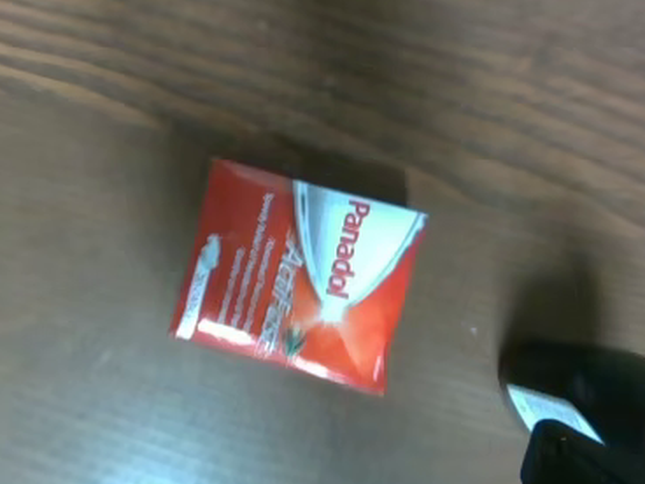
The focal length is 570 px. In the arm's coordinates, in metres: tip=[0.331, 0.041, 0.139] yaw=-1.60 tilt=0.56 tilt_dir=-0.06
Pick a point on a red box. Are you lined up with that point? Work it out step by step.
Red box: pixel (304, 248)
Where the gripper would land: (231, 368)
Error right in the picture ≈ 0.027 m
Error up in the picture ≈ 0.048 m
Picture right, in the arm's axes = (cos(yaw), sin(yaw)) = (cos(-1.60), sin(-1.60)) = (-0.029, -1.000)
Picture up, in the arm's axes = (-sin(yaw), cos(yaw)) = (1.000, -0.029)
Move = error right × picture right + error up × picture up = 0.027 × (-0.029, -1.000) + 0.048 × (1.000, -0.029) = (0.047, -0.028) m
Target = tip + move = (0.331, 0.041) + (0.047, -0.028) = (0.378, 0.013) m
Distance to move = √(0.047² + (-0.028)²) = 0.055 m
Lined up (within 0.02 m)? 0.055 ≥ 0.02, so no
